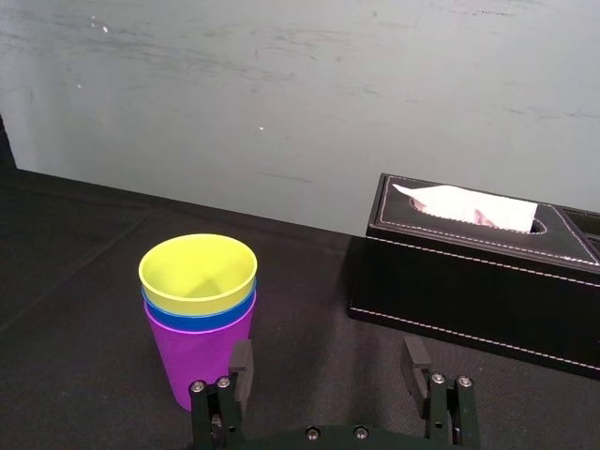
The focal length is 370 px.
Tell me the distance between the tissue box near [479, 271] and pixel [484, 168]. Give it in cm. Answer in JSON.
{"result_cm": 41.5}

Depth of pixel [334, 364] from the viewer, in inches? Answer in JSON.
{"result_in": 11.2}

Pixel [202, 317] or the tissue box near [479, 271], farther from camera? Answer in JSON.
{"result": "tissue box near [479, 271]"}

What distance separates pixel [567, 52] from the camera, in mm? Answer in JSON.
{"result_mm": 524}

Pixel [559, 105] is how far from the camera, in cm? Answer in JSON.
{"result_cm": 55.5}

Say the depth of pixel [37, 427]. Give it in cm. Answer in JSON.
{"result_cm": 22.2}

